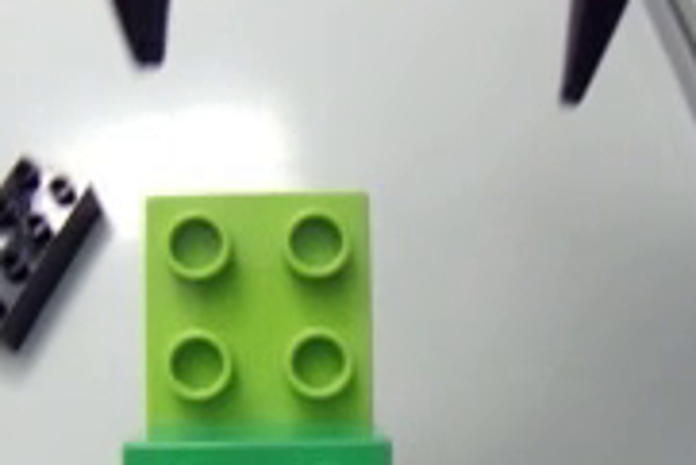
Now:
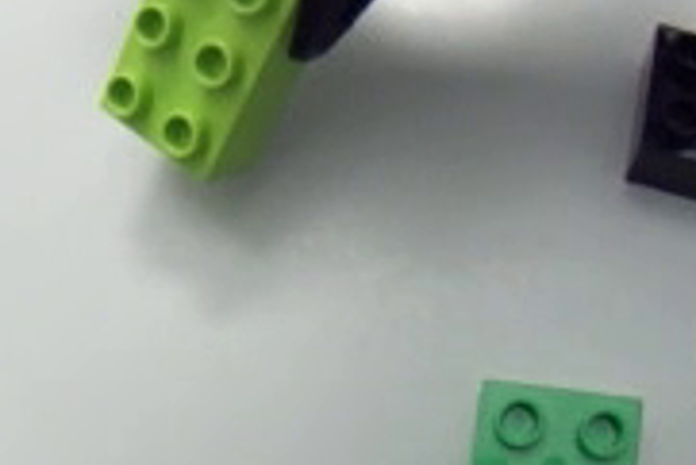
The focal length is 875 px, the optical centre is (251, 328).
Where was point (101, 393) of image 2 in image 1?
out of view
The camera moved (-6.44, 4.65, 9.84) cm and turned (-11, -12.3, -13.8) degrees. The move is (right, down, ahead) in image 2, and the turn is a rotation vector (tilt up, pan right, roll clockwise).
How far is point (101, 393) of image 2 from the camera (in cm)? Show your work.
Same point in image 1: out of view, so can't triangulate
Depth by eye ≈ 19.6 cm
